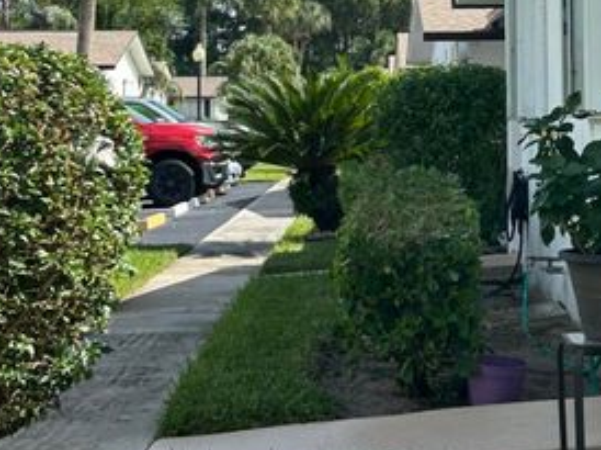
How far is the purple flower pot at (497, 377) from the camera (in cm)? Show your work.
Edges: (468, 381), (524, 381)
Actual span ≈ 29.2 cm
Apparent span = 524 - 468 = 56 px
Focal length ≈ 1280 px
Depth = focal length × actual span / apparent span = 1280 × 29.2 / 56 = 667.4 cm
